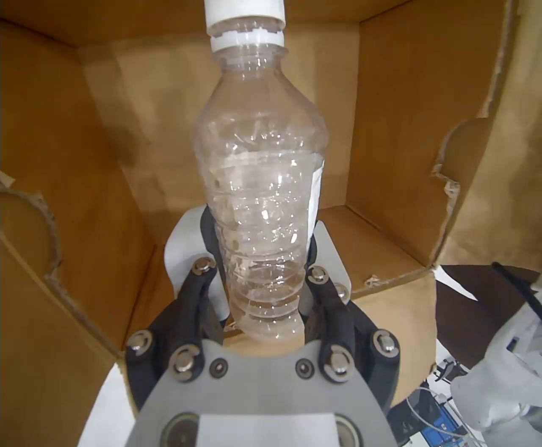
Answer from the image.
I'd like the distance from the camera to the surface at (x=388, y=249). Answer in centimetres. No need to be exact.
~22 cm

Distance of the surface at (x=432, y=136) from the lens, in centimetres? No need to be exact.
~17 cm

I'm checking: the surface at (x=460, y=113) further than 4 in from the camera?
yes

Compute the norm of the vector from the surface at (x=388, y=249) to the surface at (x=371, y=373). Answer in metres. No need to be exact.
~0.19 m

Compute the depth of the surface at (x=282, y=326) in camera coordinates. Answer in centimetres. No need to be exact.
~13 cm

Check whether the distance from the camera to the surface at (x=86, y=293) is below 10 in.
yes

